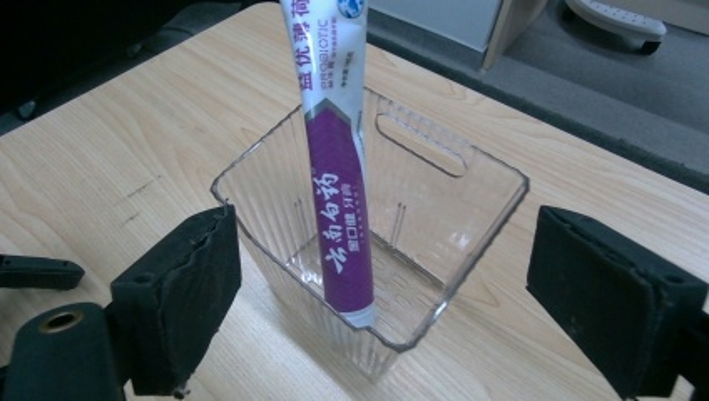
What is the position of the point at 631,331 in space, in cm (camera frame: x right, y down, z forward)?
(5.0, 2.3, 6.5)

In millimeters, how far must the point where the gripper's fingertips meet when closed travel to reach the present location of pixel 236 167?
83

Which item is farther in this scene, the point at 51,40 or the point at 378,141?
the point at 51,40

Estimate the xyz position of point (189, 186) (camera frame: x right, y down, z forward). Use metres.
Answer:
(-0.130, -0.012, 0.288)

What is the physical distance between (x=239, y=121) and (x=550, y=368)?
0.31 metres

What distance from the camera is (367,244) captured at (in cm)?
19.3

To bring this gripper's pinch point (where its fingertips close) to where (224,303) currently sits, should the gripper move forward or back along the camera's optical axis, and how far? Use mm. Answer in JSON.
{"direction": "back", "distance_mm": 28}

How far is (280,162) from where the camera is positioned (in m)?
0.19

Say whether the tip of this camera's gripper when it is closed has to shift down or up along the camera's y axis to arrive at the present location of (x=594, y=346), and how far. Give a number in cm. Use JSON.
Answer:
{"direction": "down", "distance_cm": 2.2}

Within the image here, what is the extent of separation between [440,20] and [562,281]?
1458mm

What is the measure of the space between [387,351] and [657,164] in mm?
1327

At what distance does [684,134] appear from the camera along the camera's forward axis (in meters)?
1.15

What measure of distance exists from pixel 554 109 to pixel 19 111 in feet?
5.77

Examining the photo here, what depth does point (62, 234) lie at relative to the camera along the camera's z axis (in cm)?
26.3

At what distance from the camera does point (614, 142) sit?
1.13 metres

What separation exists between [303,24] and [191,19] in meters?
1.61

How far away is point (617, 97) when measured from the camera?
1.25m

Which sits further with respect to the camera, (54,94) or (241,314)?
(54,94)

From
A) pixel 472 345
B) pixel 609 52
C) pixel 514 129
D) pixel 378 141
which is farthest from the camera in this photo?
pixel 609 52

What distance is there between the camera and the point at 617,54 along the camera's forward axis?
139.8cm

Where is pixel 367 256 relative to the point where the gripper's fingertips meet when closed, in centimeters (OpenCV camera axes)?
(-0.2, 2.1, 8.2)

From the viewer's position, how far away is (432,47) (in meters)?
1.39

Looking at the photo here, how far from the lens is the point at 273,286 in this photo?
221mm

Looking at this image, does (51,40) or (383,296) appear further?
(51,40)

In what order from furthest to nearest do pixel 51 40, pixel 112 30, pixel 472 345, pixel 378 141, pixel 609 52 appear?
pixel 609 52 > pixel 112 30 > pixel 51 40 > pixel 472 345 > pixel 378 141

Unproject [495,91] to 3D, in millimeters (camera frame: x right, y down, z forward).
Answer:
(502, -388, 1270)

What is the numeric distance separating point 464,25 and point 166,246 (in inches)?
57.07
